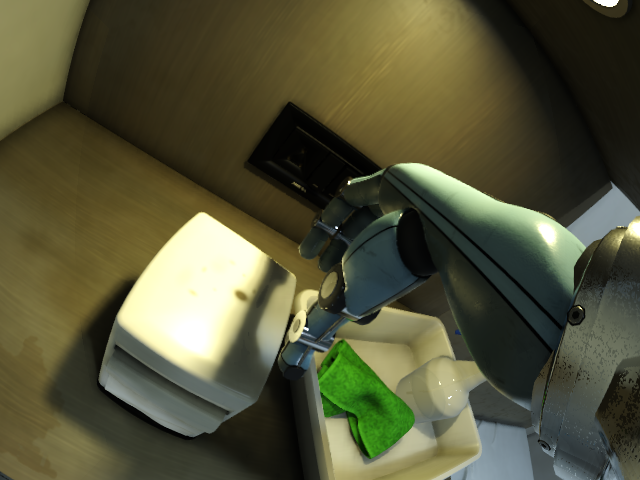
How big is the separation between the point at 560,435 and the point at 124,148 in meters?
0.53

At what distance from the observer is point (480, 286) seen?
0.208 feet

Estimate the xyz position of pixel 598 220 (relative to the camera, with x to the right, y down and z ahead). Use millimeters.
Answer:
(570, -40, 458)

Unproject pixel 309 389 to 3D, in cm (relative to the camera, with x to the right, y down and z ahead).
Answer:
(-1.0, 14.9, 28.7)

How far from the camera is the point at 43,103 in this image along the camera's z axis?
0.31 meters

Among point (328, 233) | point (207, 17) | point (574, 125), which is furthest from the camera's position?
point (574, 125)

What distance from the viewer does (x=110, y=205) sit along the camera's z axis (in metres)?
0.34

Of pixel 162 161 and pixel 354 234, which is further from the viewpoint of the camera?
pixel 162 161

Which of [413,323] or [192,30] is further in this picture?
[413,323]

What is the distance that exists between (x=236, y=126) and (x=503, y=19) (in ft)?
1.24

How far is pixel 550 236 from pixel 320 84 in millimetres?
356

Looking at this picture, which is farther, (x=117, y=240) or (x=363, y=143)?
(x=363, y=143)

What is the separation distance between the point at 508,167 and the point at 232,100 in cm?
40.6

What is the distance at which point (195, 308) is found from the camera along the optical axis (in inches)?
7.31

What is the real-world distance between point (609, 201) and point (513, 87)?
1.173ft

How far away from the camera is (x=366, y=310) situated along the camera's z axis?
12.8 cm

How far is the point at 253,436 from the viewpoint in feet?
0.93

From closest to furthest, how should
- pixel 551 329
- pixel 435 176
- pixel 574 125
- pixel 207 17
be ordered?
pixel 551 329 < pixel 435 176 < pixel 207 17 < pixel 574 125

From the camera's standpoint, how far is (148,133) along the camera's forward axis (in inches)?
15.90

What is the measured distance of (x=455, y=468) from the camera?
1.048 ft

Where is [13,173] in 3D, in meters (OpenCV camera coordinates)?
(-0.386, -0.084, 0.250)

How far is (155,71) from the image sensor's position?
1.117 ft

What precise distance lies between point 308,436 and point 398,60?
1.446ft
